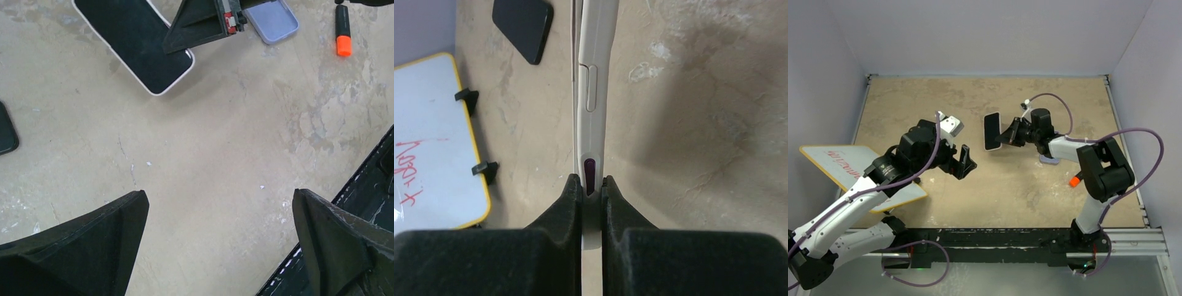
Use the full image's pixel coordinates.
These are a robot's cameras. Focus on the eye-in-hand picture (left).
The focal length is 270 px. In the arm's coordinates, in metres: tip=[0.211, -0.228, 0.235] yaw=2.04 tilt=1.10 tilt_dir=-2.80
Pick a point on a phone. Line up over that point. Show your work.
Phone: at (133, 40)
Going straight down, the gripper lands at: (189, 209)
Error right in the picture ~ -0.081 m
Error up in the picture ~ 0.195 m
Picture right, in the arm's axes = (cos(yaw), sin(yaw)) = (cos(2.04), sin(2.04)) = (-0.452, 0.892)
Picture up, in the arm's axes = (-sin(yaw), cos(yaw)) = (-0.892, -0.452)
Move = error right * picture right + error up * picture up = -0.081 * (-0.452, 0.892) + 0.195 * (-0.892, -0.452) = (-0.137, -0.160) m
New position = tip + move = (0.211, -0.228) + (-0.137, -0.160) = (0.074, -0.388) m
Distance to move = sqrt((-0.137)**2 + (-0.160)**2) = 0.211 m
Lined up before the move (within 0.02 m)? 0.211 >= 0.02, so no
